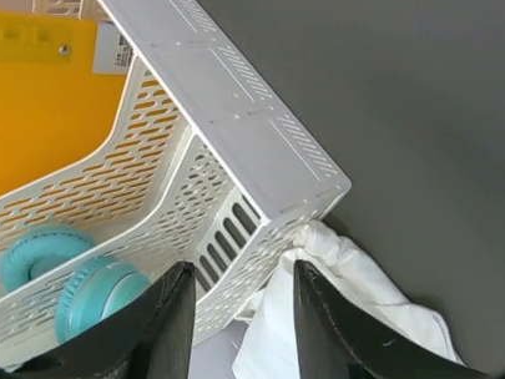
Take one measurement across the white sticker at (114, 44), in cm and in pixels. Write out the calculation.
Actual size ~ 3.6 cm
Edge pixels: (111, 72), (117, 29)
Apparent size = sqrt((117 - 111)**2 + (72 - 29)**2) = 43 px
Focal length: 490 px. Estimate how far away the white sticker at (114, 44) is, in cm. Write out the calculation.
Distance = focal length * actual size / apparent size = 490 * 3.6 / 43 = 41.0 cm
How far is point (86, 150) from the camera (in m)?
0.451
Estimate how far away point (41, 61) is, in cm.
36.5
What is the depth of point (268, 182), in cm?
32.0
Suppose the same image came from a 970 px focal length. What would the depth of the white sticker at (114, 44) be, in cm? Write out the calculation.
Distance = focal length * actual size / apparent size = 970 * 3.6 / 43 = 81.2 cm
